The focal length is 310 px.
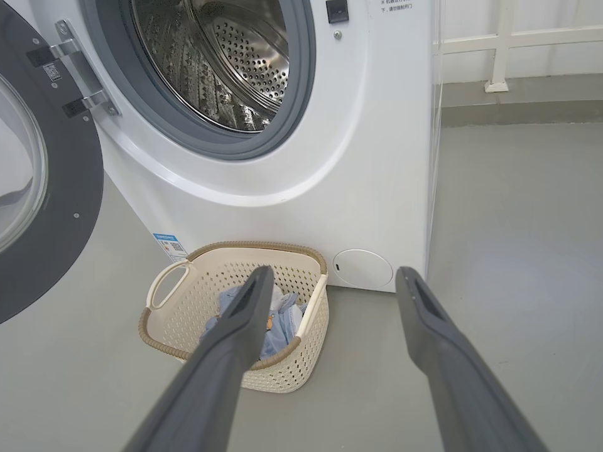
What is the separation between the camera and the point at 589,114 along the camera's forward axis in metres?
0.825

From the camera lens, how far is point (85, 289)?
0.773 metres

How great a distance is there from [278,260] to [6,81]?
43.6 centimetres

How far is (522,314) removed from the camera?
0.463 metres

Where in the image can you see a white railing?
[549,37]

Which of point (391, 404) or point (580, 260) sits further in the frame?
point (580, 260)

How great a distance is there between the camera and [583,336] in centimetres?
41.3

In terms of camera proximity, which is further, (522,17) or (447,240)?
(522,17)

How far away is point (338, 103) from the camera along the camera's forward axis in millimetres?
357

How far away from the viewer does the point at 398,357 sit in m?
0.467

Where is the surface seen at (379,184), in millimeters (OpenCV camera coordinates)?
(101, -54, 397)

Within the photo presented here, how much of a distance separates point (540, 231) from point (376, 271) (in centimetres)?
36.4

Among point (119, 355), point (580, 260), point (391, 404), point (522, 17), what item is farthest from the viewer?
point (522, 17)

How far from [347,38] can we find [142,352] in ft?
2.036

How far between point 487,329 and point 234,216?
0.451 meters

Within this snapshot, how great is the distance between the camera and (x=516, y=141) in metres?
0.848

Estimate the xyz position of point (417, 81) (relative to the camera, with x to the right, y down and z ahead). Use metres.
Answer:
(0.117, -0.146, 0.303)

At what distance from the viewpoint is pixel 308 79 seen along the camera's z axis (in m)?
0.352
